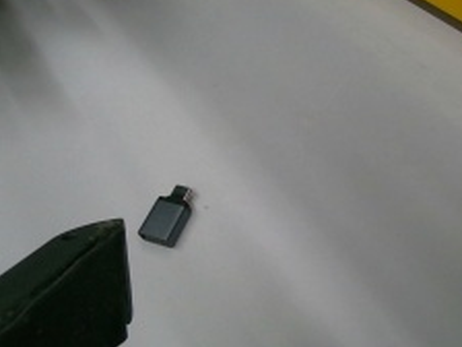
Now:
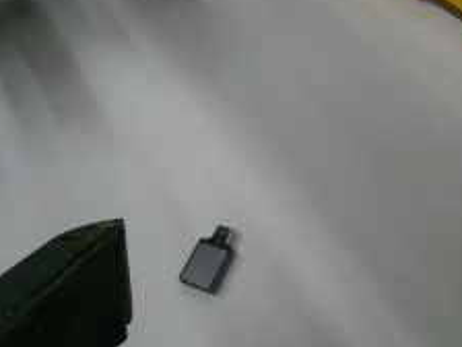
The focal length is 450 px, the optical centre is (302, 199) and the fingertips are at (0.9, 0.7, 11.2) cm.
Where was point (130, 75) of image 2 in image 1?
[93, 58]
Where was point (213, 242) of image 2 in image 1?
[171, 200]
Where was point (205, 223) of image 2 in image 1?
[163, 183]
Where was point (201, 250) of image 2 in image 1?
[159, 207]
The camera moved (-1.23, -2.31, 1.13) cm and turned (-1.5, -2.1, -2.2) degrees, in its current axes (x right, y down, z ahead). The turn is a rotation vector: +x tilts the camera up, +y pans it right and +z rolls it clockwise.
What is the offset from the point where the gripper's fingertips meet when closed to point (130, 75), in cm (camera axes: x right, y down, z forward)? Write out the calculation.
Match in image 1: (93, 58)
Lens distortion: small
Without the rotation = (93, 58) rotated by (1.5, 2.1, 2.2) degrees = (117, 40)
Shift in y = 40 − 75 = -35 px
Pixels from centre = 40 − 199 = -159 px
Depth = (focal length × move down − pixels from centre × move ahead) ÷ shift = (450 × (-2.31) − (-159) × 1.13) ÷ (-35) = (-1039.5 − (-179.67)) ÷ (-35) = -859.83 ÷ (-35) = 24.6 cm
Right of the camera = (x − centre x) × depth ÷ focal length = (130 − 302) × 24.6 ÷ 450 = -9.4 cm
Down from the camera = (y − centre y) × depth ÷ focal length = (75 − 199) × 24.6 ÷ 450 = -6.8 cm
Offset = (right, down, depth) − fingertips = (-9.4, -6.8, 24.6) − (0.9, 0.7, 11.2) = (-10.3, -7.5, 13.4) cm
Would the fingertips close on that exact spot? no
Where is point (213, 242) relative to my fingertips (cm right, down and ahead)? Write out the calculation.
Match in image 1: (171, 200)
Lens distortion: small
Without the rotation = (171, 200) rotated by (1.5, 2.1, 2.2) degrees = (189, 184)
Shift in y = 184 − 242 = -58 px
Pixels from centre = 184 − 199 = -15 px
Depth = (focal length × move down − pixels from centre × move ahead) ÷ shift = (450 × (-2.31) − (-15) × 1.13) ÷ (-58) = (-1039.5 − (-16.95)) ÷ (-58) = -1022.55 ÷ (-58) = 17.6 cm
Right of the camera = (x − centre x) × depth ÷ focal length = (213 − 302) × 17.6 ÷ 450 = -3.5 cm
Down from the camera = (y − centre y) × depth ÷ focal length = (242 − 199) × 17.6 ÷ 450 = 1.7 cm
Offset = (right, down, depth) − fingertips = (-3.5, 1.7, 17.6) − (0.9, 0.7, 11.2) = (-4.4, 1.0, 6.4) cm
Would the fingertips close on that exact spot? no
